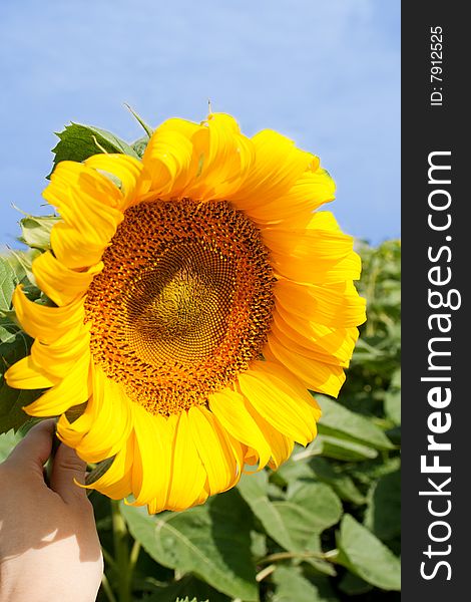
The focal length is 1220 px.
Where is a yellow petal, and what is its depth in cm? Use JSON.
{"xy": [151, 459], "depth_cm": 66.3}
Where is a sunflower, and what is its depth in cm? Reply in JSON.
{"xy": [189, 309], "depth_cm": 70.8}
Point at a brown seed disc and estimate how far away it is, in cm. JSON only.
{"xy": [179, 302], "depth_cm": 70.4}
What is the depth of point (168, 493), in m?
0.665
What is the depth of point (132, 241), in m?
0.662
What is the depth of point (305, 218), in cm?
67.5
